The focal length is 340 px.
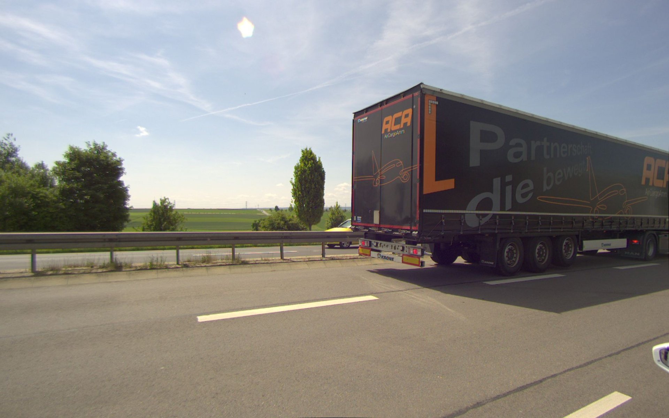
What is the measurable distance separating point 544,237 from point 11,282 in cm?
1189

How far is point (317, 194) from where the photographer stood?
28165 mm

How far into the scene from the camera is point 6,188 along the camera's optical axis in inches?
1059

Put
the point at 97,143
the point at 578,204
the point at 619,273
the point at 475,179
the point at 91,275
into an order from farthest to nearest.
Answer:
the point at 97,143, the point at 578,204, the point at 619,273, the point at 475,179, the point at 91,275

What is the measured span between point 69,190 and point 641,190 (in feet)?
133

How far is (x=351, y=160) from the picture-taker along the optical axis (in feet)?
28.2

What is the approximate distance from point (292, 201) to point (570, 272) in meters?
22.5

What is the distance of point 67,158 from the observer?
34.9 meters

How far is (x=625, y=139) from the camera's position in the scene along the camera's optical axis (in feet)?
37.6

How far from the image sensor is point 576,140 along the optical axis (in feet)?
33.2

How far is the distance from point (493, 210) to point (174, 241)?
291 inches

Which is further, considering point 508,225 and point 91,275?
point 508,225

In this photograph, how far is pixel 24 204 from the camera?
2748cm

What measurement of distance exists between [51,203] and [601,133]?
37.6 metres

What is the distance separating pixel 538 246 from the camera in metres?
9.38

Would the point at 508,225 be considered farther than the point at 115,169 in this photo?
No

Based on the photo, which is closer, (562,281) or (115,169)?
(562,281)

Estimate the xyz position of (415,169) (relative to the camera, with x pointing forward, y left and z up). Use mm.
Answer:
(6986, -1607, 825)

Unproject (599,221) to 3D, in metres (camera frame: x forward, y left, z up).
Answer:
(10.63, -8.12, -0.29)

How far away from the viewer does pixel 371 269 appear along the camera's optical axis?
28.6ft

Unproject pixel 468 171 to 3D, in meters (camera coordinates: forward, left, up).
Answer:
(7.59, -2.90, 0.86)

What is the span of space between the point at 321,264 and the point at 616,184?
10.0 m

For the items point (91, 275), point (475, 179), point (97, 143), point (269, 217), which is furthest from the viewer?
point (269, 217)
